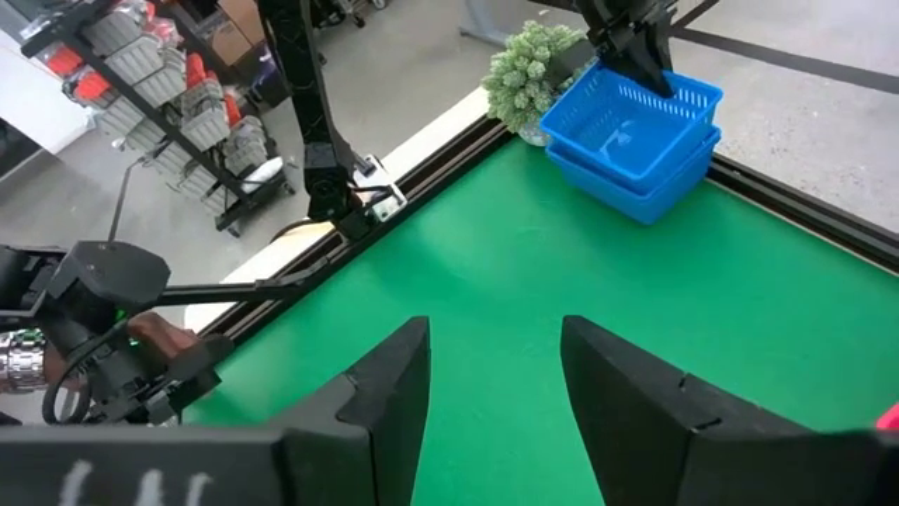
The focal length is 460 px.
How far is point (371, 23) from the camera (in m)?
3.93
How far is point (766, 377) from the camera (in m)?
0.36
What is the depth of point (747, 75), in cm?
168.8
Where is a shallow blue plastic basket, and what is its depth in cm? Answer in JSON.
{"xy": [622, 131], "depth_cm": 55.9}
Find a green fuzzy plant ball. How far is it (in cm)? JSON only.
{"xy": [523, 96], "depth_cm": 56.6}
